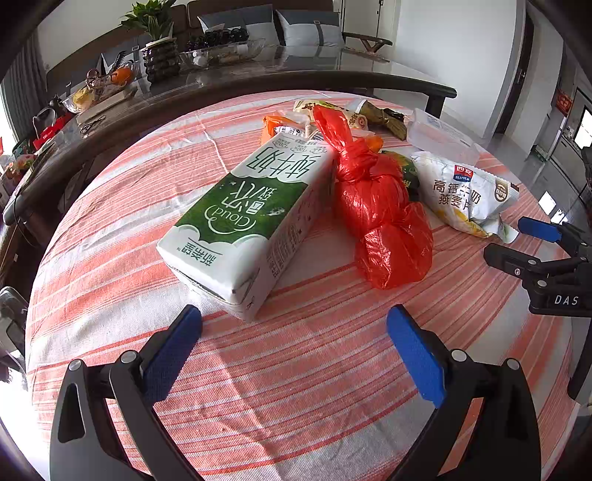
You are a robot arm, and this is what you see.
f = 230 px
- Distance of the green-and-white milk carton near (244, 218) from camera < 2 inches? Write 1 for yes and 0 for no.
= 0
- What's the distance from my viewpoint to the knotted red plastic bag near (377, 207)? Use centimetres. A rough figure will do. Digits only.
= 11
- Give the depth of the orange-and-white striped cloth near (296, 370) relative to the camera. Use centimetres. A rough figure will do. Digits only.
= 10
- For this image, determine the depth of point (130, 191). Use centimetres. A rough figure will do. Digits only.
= 17
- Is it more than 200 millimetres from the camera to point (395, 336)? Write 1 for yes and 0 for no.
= 0
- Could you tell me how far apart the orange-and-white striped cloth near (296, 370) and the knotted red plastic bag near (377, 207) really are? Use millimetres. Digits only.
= 90
